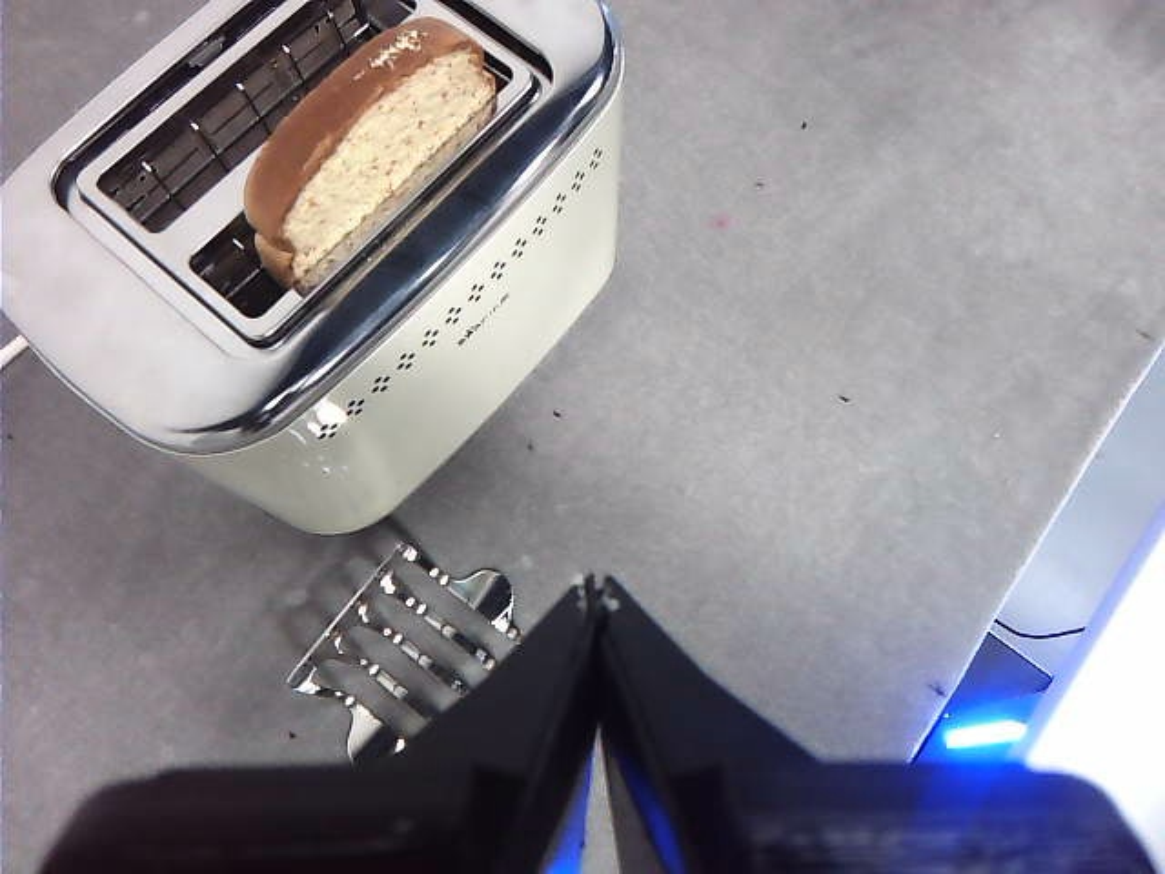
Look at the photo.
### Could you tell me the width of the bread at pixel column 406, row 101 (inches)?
The bread at pixel column 406, row 101: about 1.9 in.

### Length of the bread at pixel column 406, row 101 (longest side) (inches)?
I'd guess 3.9 in.

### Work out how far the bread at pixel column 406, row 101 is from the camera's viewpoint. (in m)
0.274 m.

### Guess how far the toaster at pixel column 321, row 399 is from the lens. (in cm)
Close to 30.0 cm.

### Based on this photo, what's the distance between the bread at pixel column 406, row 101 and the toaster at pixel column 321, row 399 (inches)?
Somewhere around 4.2 in.

